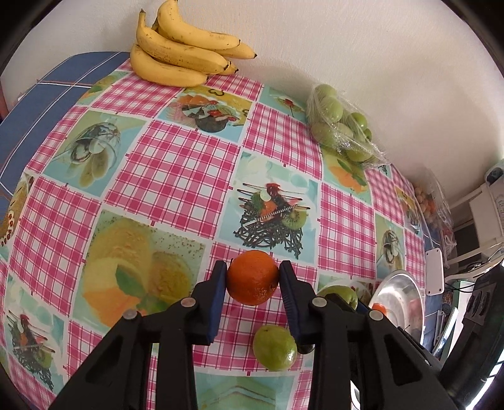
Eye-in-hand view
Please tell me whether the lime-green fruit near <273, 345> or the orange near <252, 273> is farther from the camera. The lime-green fruit
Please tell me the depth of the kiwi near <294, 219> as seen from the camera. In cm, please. 22.5 cm
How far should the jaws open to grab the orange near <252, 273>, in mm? 32 mm
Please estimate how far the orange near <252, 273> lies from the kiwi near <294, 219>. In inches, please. 5.1 in
